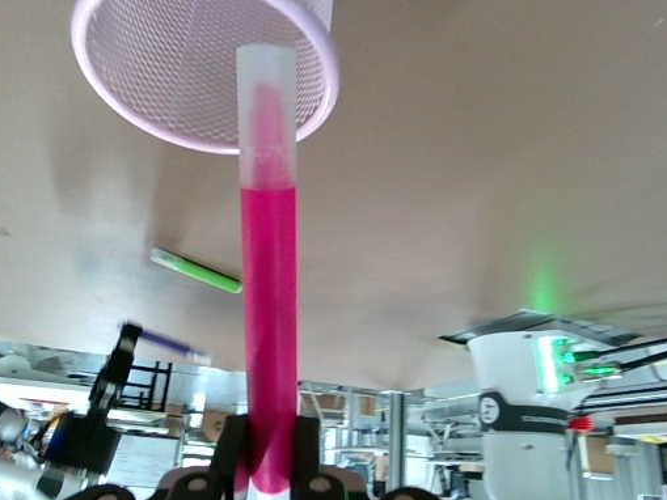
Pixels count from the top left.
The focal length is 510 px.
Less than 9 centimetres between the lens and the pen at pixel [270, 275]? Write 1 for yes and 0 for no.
0
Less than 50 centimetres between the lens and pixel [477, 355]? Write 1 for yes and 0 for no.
0
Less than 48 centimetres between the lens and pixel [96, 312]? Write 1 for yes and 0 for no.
0
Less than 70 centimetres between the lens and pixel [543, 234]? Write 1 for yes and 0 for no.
1
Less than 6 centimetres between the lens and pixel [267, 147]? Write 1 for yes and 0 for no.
0
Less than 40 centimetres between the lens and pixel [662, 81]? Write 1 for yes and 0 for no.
1
